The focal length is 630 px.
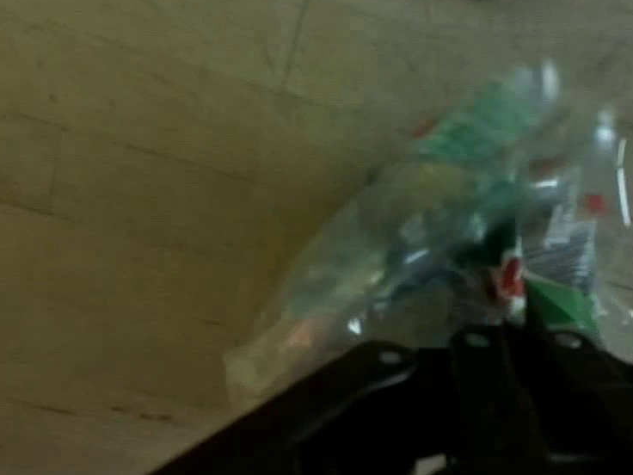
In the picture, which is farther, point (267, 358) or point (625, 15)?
point (267, 358)

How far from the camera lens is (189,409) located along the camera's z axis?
0.19 metres

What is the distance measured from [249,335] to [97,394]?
49 mm

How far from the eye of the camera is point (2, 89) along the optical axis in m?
0.16

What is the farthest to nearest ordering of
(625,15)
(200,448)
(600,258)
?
1. (600,258)
2. (625,15)
3. (200,448)

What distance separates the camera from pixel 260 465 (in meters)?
0.09

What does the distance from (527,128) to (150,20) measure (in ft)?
0.30

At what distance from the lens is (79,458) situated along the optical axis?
0.20 meters

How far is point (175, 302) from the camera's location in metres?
0.17

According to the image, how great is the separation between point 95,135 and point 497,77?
0.10 meters

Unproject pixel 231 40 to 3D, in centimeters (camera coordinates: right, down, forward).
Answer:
(-1.9, -4.6, 14.9)

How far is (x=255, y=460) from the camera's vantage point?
0.09m

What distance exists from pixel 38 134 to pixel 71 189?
15 millimetres

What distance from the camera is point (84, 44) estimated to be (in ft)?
0.49

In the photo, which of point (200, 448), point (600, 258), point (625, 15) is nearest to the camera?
point (200, 448)

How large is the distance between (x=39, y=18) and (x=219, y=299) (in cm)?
7.9

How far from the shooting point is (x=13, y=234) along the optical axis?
0.17m

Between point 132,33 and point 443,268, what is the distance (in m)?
0.09

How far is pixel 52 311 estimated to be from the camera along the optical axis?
6.98 inches

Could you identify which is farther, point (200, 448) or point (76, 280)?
point (76, 280)

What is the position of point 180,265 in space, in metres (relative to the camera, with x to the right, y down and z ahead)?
(-0.036, 0.007, 0.170)

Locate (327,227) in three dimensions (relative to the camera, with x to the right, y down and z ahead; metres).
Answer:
(0.003, -0.003, 0.163)

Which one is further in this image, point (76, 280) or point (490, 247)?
point (76, 280)
